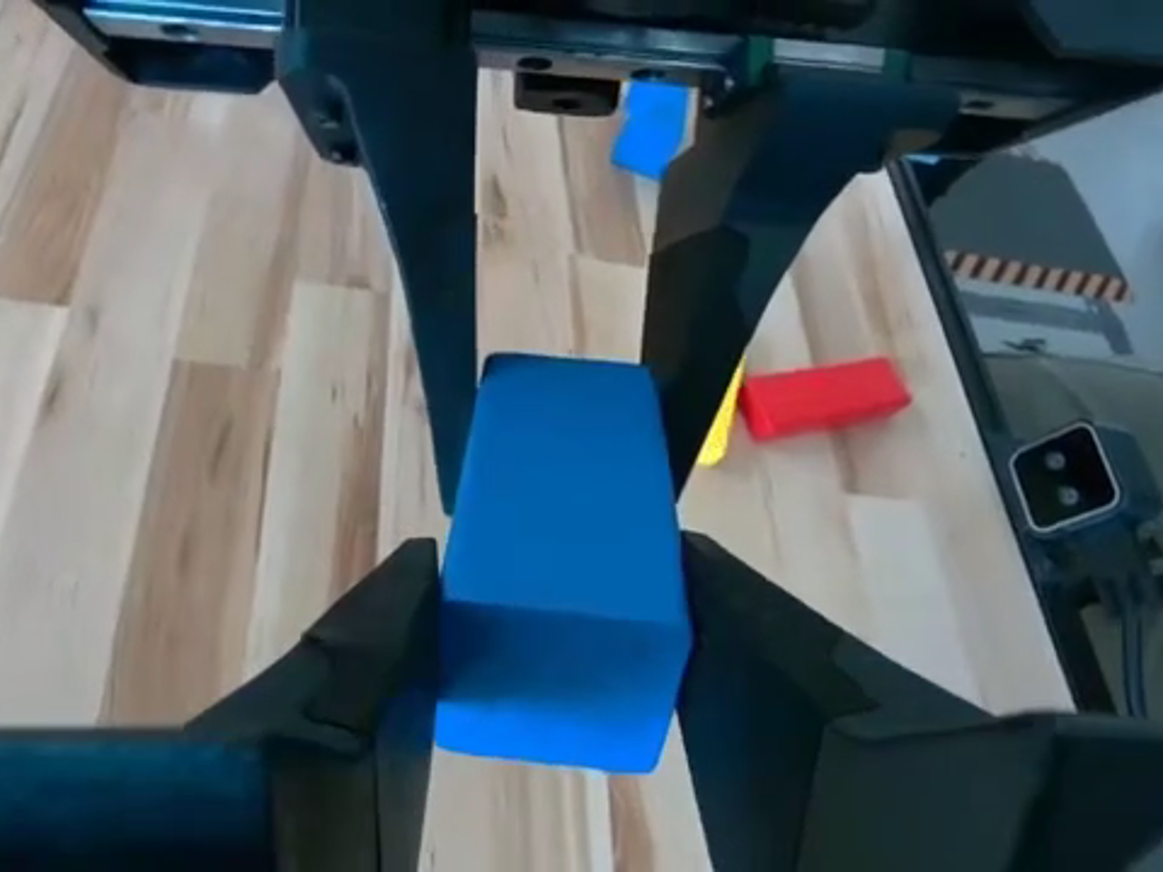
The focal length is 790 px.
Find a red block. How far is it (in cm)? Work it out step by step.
Pixel: (822, 398)
Opposite edges: (820, 368), (829, 428)
Size in pixels = √((829 - 820)² + (428 - 368)²) = 61 px
Real size ≈ 3.0 cm
Depth = focal length × real size / size in pixels = 790 × 3.0 / 61 = 38.9 cm
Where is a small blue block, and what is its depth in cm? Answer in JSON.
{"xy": [650, 136], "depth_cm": 43.6}
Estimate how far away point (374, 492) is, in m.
0.320
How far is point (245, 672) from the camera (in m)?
0.278
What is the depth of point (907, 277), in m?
0.466
